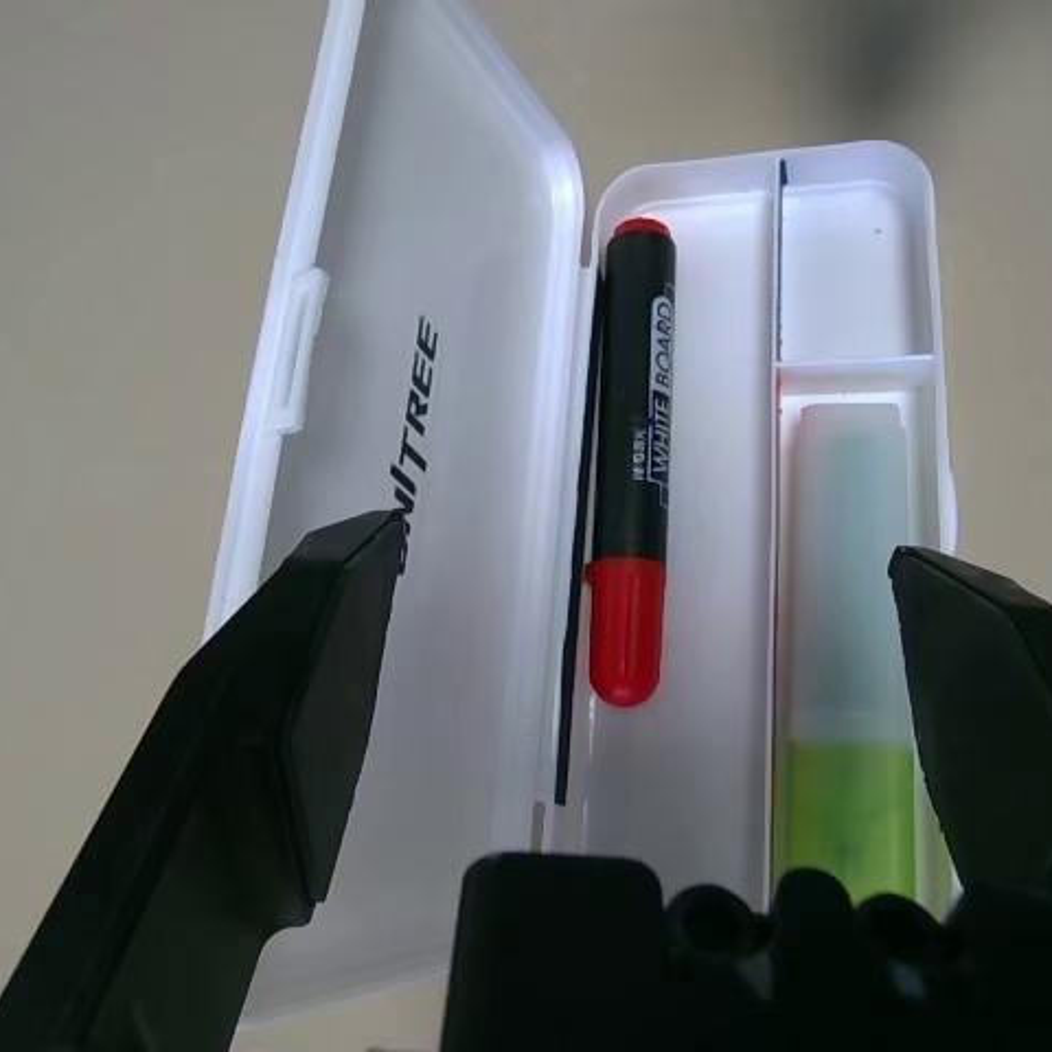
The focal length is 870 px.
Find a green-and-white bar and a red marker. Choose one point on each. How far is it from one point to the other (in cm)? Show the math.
Green-and-white bar: at (851, 636), depth ≈ 18.8 cm
Red marker: at (634, 494), depth ≈ 20.4 cm
Difference in the image plane ≈ 5.6 cm
Depth difference = 20.4 - 18.8 = 1.6 cm
Total distance = √(difference in the image plane² + depth difference²) = √(5.6² + 1.6²) = 5.8 cm
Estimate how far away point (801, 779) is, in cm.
17.8
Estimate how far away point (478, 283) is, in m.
0.198
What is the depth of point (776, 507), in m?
0.205
